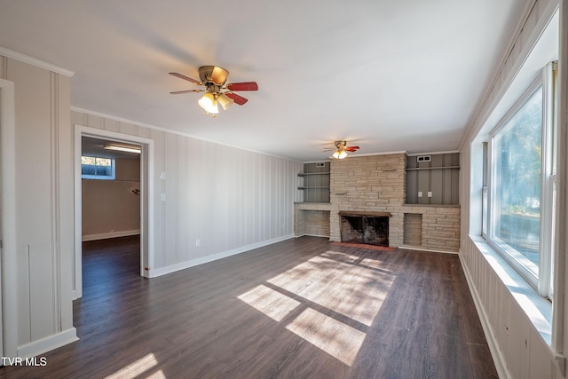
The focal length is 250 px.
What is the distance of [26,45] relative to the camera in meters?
1.89

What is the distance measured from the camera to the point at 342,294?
133 inches

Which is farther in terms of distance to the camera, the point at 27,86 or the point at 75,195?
the point at 75,195

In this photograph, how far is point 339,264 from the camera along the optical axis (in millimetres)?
4777

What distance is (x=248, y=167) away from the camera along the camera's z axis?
6.03 metres

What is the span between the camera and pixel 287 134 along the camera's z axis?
4.53 m

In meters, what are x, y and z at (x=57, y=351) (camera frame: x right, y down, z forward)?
(-1.91, 1.37, 2.14)

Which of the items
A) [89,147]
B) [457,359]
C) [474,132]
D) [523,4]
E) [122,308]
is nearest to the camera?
[523,4]

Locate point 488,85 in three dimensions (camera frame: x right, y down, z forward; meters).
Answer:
(1.97, -1.00, 2.45)

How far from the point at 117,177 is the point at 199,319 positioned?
22.7 feet

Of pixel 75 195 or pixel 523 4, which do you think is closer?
pixel 523 4

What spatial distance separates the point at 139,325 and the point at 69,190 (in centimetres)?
148

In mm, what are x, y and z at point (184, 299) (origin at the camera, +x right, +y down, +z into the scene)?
(-1258, 1386, 3201)

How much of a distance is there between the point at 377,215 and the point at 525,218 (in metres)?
4.38

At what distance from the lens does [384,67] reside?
2.11 metres

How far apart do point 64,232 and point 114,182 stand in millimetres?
6463

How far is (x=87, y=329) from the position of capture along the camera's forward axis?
2.48 meters

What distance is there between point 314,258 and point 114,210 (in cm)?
645

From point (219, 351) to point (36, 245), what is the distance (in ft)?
5.81

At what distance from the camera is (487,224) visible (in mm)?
3420

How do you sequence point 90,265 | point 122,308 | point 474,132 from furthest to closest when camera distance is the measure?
point 90,265, point 474,132, point 122,308

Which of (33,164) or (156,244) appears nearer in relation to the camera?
(33,164)

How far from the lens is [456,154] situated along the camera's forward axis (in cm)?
620
